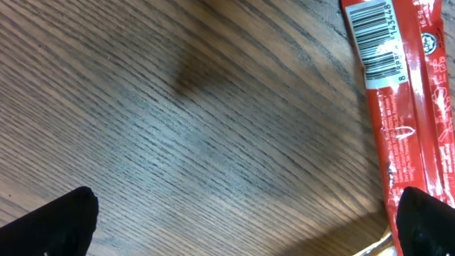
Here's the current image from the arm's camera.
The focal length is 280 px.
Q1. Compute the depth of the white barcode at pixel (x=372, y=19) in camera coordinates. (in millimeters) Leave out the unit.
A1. 103

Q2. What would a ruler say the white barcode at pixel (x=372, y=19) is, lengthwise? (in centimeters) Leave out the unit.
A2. 3.2

